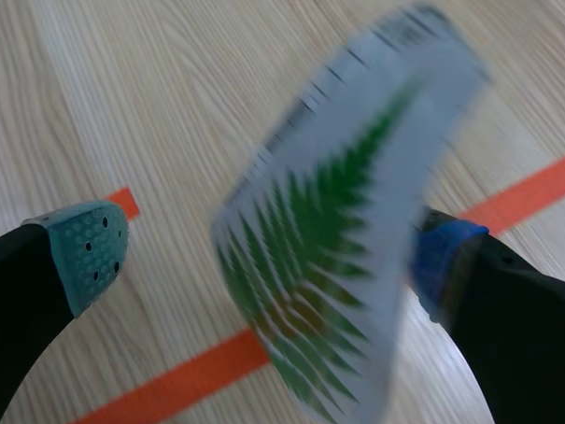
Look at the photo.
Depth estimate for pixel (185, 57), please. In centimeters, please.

Estimated at 24.0 cm.

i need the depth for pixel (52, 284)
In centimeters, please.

Roughly 8.9 cm from the viewpoint.

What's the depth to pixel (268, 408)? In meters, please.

Maybe 0.176 m.

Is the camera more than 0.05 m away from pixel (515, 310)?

Yes

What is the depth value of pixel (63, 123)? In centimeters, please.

Roughly 22.6 cm from the viewpoint.

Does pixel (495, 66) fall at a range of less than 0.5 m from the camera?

Yes

